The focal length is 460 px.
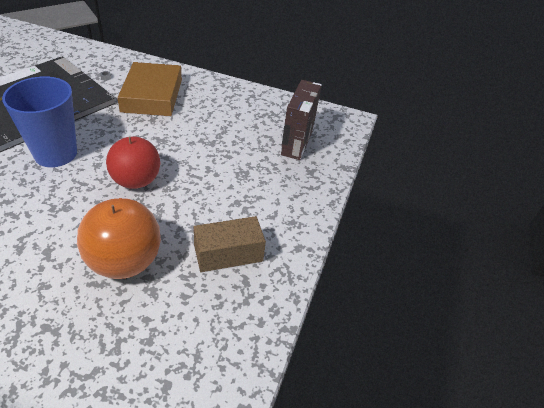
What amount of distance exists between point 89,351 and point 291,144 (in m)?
0.357

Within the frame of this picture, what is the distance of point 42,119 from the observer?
52.6 cm

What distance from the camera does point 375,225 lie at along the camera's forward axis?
5.591ft

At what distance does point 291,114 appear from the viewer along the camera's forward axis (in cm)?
59.7

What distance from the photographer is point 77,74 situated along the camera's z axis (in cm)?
72.7

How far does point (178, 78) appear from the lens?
0.725 metres

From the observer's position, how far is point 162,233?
20.97 inches

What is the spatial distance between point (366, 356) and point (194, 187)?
957mm

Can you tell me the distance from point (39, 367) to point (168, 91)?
423mm

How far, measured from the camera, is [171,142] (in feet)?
2.123

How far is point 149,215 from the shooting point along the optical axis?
46.6cm

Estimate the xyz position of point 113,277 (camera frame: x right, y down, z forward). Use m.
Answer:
(-0.159, 0.073, 0.456)

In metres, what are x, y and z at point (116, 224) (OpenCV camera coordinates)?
(-0.150, 0.020, 0.438)

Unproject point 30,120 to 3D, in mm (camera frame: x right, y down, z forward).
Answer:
(-282, -98, 523)

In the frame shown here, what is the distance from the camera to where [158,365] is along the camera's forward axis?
0.425m

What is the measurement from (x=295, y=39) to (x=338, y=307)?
173.9cm

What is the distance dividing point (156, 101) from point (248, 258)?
0.992 ft
